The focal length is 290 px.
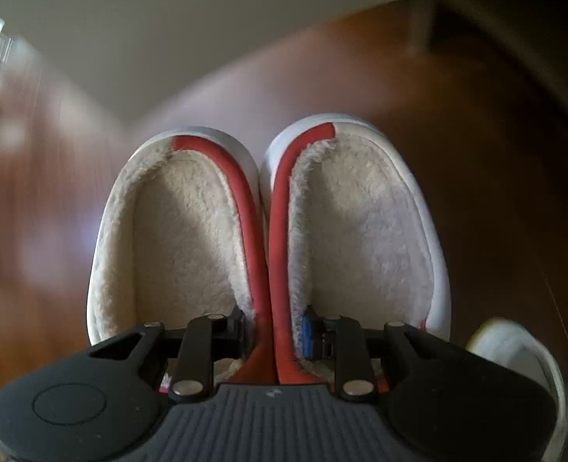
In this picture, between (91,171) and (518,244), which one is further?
(91,171)

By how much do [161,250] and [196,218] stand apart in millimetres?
25

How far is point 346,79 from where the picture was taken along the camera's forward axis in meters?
0.293

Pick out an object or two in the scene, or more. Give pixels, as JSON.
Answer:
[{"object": "pale wall", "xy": [164, 41]}]

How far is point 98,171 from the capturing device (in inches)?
13.47

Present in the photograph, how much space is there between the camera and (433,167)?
0.835 ft

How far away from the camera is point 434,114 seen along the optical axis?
0.264 m

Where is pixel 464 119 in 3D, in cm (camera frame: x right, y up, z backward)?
(20.1, 12.4, -25.6)

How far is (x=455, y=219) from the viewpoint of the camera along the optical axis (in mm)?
240

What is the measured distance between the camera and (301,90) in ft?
0.992

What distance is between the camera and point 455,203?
0.243 m

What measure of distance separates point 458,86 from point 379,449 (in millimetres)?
362

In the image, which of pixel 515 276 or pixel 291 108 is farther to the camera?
pixel 291 108

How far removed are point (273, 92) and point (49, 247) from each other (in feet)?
1.310

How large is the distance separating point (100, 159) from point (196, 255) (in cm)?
32.7

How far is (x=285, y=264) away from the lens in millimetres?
123

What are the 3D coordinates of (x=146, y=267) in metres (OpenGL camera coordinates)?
(-0.071, -0.019, -0.135)

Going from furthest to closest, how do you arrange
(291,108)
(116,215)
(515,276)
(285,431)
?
(291,108)
(515,276)
(116,215)
(285,431)
